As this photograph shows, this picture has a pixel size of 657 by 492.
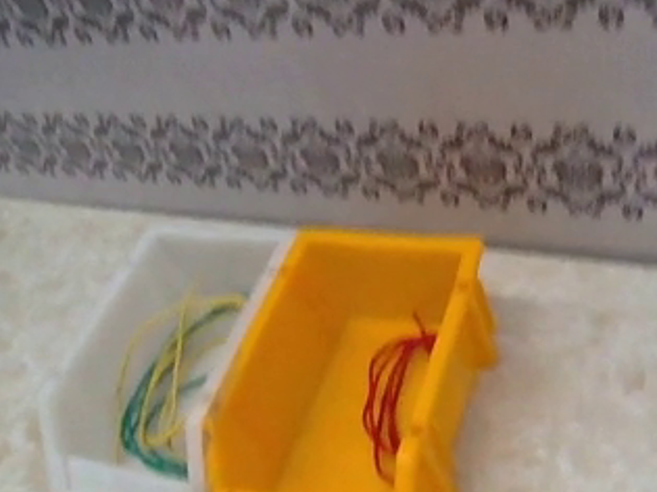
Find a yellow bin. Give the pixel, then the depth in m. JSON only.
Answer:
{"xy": [345, 386], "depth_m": 0.511}

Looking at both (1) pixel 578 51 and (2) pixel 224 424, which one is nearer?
(1) pixel 578 51

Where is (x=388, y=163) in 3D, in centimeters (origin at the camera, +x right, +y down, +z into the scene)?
(4.1, -5.4, 54.1)

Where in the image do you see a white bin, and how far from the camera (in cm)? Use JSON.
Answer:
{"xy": [136, 397], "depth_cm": 54.7}

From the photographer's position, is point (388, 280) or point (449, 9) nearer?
point (449, 9)

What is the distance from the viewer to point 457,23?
43.3cm

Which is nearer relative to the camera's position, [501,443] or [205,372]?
[501,443]

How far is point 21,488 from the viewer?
0.558 meters

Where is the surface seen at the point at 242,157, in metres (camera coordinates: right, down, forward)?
(-0.061, -0.064, 0.606)

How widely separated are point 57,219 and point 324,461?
39.9 cm

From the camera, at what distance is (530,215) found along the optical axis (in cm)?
51.8

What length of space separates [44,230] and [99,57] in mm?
225

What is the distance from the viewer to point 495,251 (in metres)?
0.549

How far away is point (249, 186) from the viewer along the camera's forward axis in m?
0.631

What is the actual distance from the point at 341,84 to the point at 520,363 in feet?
0.659

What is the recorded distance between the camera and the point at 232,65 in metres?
0.536

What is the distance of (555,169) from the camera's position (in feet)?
1.576

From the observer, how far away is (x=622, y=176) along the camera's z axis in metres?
0.460

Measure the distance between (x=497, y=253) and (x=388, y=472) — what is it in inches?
6.78
